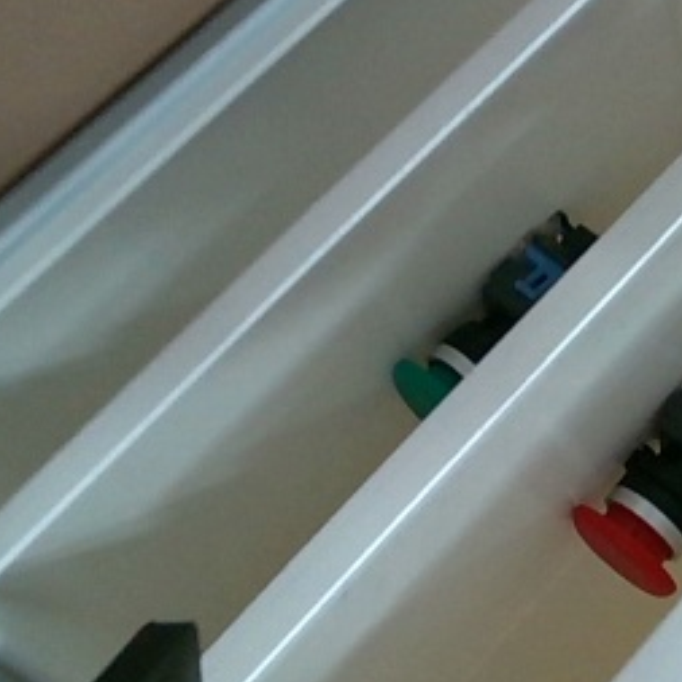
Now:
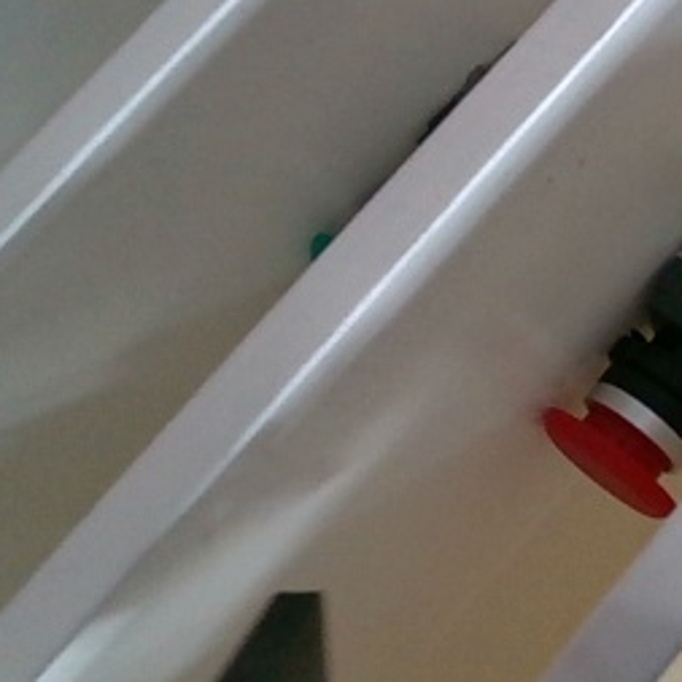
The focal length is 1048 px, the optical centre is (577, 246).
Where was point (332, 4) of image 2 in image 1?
[439, 194]
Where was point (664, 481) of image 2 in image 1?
[667, 566]
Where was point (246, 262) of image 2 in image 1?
[349, 380]
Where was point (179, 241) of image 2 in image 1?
[309, 365]
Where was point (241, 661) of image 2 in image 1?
on the gripper
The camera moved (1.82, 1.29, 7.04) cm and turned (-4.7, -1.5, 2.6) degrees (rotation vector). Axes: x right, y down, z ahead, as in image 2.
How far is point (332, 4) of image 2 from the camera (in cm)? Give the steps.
In image 1: (439, 194)
Lens distortion: small
Corrected for the turn = (439, 194) rotated by (4.7, 1.5, -2.6) degrees = (462, 113)
Shift in x = 462 - 332 = 130 px
Pixels from centre = 462 - 577 = -115 px
Depth = (focal length * move right - pixels from centre * move ahead) / shift = (1048 * 1.82 - (-115) * 7.04) / 130 = (1907.36 - (-809.6)) / 130 = 2716.96 / 130 = 20.9 cm
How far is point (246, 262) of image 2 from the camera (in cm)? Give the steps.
In image 1: (349, 380)
Lens distortion: small
Corrected for the turn = (349, 380) rotated by (4.7, 1.5, -2.6) degrees = (383, 302)
Shift in x = 383 - 246 = 137 px
Pixels from centre = 383 - 577 = -194 px
Depth = (focal length * move right - pixels from centre * move ahead) / shift = (1048 * 1.82 - (-194) * 7.04) / 137 = (1907.36 - (-1365.76)) / 137 = 3273.12 / 137 = 23.9 cm
